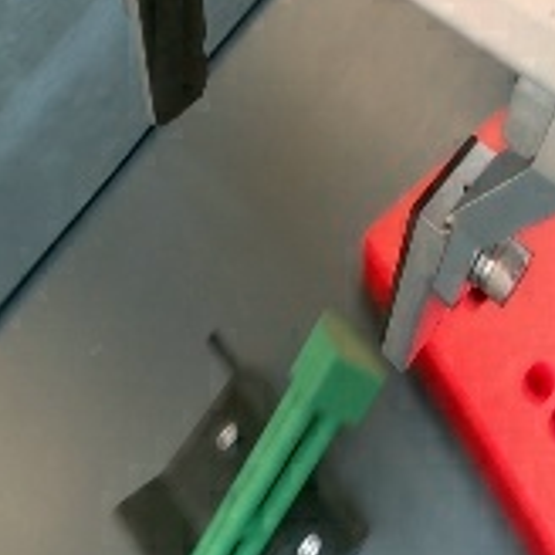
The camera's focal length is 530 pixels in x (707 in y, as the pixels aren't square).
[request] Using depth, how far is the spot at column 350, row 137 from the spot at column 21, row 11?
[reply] 0.256m
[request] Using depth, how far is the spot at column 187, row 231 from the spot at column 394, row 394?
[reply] 0.179m
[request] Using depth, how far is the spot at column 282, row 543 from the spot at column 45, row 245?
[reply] 0.254m
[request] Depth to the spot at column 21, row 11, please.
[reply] 0.388m
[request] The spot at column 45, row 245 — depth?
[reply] 0.417m
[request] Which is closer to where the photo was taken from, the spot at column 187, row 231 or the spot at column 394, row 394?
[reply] the spot at column 394, row 394
